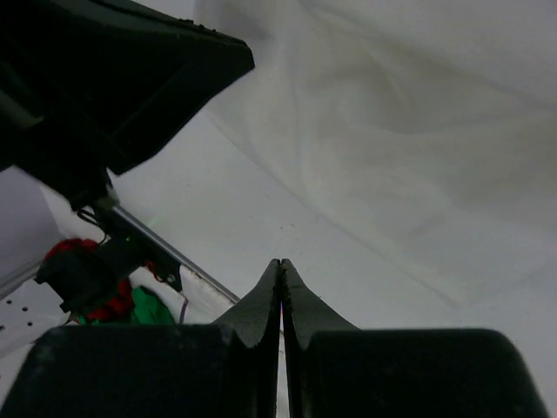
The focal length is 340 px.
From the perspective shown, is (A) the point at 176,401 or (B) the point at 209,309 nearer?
(A) the point at 176,401

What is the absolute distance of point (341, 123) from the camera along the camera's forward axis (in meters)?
0.227

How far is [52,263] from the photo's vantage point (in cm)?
45.1

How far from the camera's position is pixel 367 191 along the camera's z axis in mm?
245

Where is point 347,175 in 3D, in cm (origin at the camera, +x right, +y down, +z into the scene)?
(4.5, -2.8, 24.8)

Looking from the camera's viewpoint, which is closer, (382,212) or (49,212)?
(382,212)

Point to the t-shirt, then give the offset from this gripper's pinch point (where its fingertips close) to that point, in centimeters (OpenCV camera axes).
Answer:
[419,113], offset (7.8, -7.5, 4.5)

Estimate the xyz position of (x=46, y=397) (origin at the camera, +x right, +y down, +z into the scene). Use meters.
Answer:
(-0.021, 0.016, 0.030)

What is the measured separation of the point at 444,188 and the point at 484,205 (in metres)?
0.024

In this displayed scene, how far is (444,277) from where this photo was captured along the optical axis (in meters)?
0.248

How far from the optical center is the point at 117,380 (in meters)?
0.031

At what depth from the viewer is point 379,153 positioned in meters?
0.223

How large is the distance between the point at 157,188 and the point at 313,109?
0.868 ft

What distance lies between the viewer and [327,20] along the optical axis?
0.195 meters

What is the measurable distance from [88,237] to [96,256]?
247 millimetres

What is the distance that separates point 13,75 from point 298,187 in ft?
0.683

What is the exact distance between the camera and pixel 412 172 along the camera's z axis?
217mm

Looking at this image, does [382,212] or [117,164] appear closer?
[117,164]
